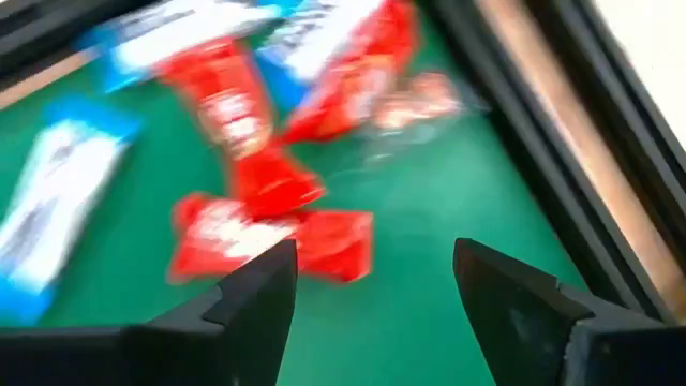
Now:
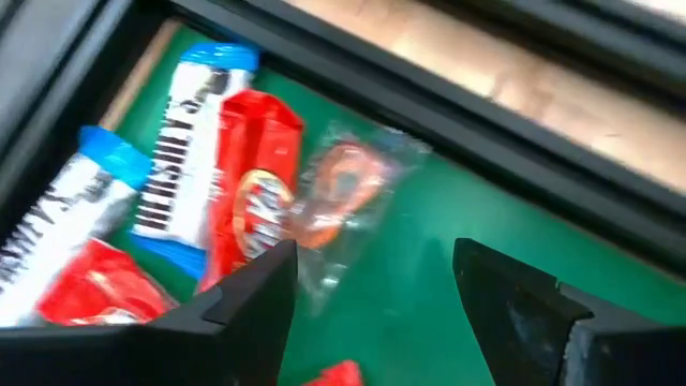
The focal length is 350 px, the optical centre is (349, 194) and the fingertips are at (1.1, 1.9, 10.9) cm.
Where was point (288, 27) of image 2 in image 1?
out of view
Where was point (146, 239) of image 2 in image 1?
[266, 57]
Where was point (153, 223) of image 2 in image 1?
[280, 49]
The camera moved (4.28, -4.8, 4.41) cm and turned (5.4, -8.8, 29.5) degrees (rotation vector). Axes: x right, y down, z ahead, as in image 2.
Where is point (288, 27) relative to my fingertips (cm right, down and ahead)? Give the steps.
Same point in image 1: out of view, so can't triangulate
Estimated depth ≈ 14.0 cm
Right of the camera = (x − centre x) × depth ÷ focal length = (288 − 349) × 14.0 ÷ 350 = -2.4 cm
Down from the camera = (y − centre y) × depth ÷ focal length = (27 − 194) × 14.0 ÷ 350 = -6.7 cm
From the fingertips = (right, down, depth) − fingertips = (-2.4, -6.7, 14.0) − (1.1, 1.9, 10.9) = (-3.5, -8.6, 3.1) cm
If I closed now, would that point be between the fingertips? no
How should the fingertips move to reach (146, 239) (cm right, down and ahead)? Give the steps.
Same point in image 1: (266, 57)
Lens distortion: small
With the camera's turn undone = (266, 57) rotated by (-5.4, 8.8, -29.5) degrees = (276, 138)
Disparity in x = 276 − 146 = 130 px
Pixels from centre = 276 − 349 = -73 px
Depth = (focal length × move right − pixels from centre × move ahead) ÷ disparity = (350 × 4.28 − (-73) × 4.41) ÷ 130 = (1498 − (-321.93)) ÷ 130 = 1819.93 ÷ 130 = 14.0 cm
Right of the camera = (x − centre x) × depth ÷ focal length = (146 − 349) × 14.0 ÷ 350 = -8.1 cm
Down from the camera = (y − centre y) × depth ÷ focal length = (239 − 194) × 14.0 ÷ 350 = 1.8 cm
From the fingertips = (right, down, depth) − fingertips = (-8.1, 1.8, 14.0) − (1.1, 1.9, 10.9) = (-9.2, -0.1, 3.1) cm
If I closed now, would that point be between the fingertips? no
